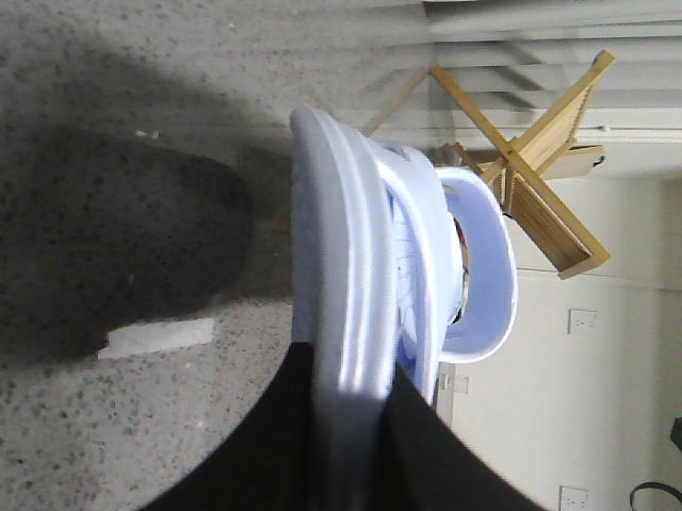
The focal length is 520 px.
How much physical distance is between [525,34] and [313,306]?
93.8cm

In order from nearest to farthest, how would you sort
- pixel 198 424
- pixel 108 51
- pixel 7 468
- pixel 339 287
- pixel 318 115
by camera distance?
pixel 339 287 < pixel 318 115 < pixel 7 468 < pixel 108 51 < pixel 198 424

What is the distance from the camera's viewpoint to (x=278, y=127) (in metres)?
0.308

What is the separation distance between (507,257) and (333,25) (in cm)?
23.7

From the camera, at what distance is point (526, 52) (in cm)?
97.3

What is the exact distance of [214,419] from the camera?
0.258 meters

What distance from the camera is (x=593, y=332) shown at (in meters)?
1.809

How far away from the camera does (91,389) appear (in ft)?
0.581

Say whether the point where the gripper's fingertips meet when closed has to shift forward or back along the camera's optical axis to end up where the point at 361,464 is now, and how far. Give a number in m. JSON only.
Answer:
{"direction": "back", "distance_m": 0.029}

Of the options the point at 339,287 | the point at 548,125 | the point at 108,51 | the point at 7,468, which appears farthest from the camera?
the point at 548,125

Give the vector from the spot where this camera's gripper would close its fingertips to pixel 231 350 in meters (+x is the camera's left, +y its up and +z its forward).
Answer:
(0.056, -0.027, 0.154)

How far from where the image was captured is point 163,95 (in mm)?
204

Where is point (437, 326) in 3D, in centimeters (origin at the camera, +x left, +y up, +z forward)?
(-2.8, -2.7, 15.1)

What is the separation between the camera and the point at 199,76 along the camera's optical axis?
226 mm

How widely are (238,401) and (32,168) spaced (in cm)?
17.3

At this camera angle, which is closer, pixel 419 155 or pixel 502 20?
pixel 419 155

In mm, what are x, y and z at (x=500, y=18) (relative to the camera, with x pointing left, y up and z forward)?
(-257, 350, 857)

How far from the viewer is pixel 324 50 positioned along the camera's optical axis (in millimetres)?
374

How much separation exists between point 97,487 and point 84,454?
0.051 ft

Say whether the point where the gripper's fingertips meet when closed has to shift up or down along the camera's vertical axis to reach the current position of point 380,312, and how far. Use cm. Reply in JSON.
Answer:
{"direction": "up", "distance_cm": 1.9}

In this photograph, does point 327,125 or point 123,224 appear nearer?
point 327,125

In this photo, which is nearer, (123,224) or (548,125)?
(123,224)

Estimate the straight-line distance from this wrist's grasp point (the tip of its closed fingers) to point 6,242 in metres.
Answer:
0.099

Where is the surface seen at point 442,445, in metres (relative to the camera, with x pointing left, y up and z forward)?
(-0.015, -0.031, 0.077)

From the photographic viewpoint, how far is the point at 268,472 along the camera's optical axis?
68 millimetres

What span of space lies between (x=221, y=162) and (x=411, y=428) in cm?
19.2

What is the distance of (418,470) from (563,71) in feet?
3.597
